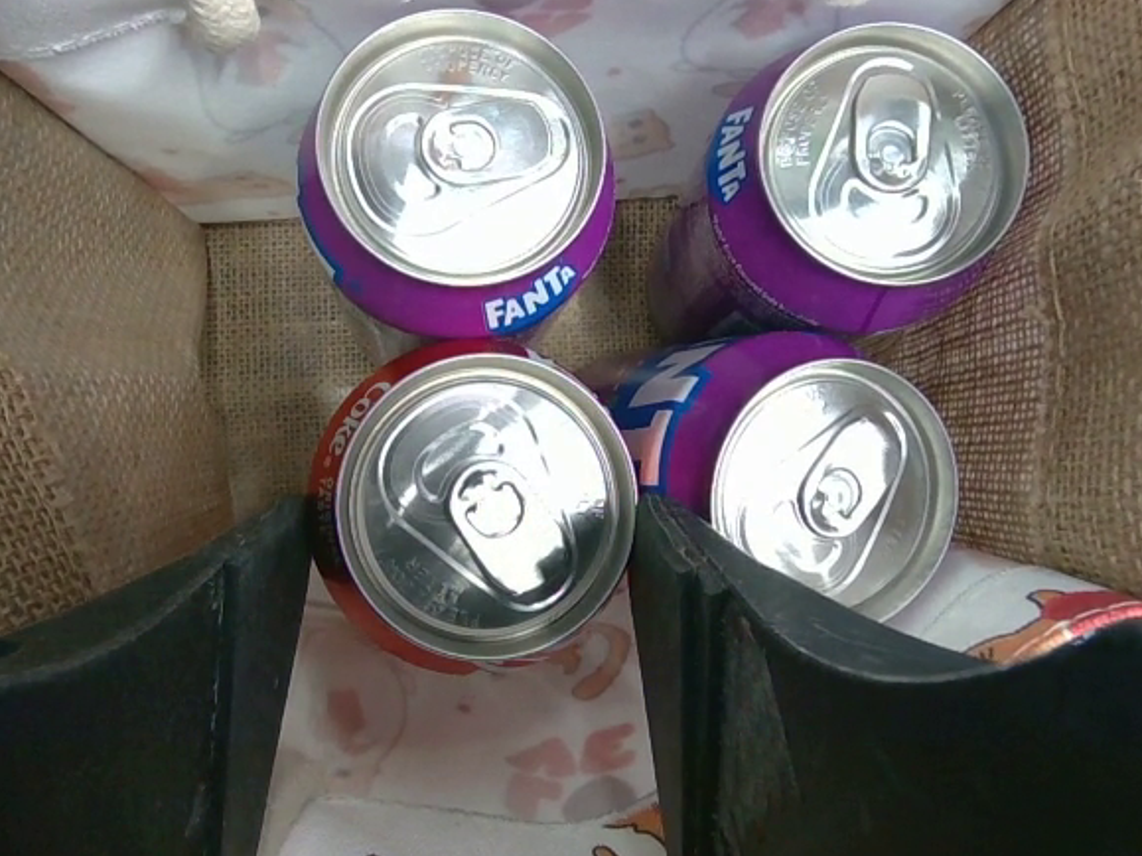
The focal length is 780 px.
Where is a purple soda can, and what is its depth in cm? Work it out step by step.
Location: (458, 168)
Endpoints: (301, 202), (607, 156)
Span in the image = sqrt((607 - 301)^2 + (202 - 156)^2) = 309 px
Actual span: about 5.9 cm
Distance = focal length * actual span / span in the image = 780 * 5.9 / 309 = 14.9 cm
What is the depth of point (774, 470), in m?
0.14
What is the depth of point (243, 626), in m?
0.09
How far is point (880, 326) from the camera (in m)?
0.16
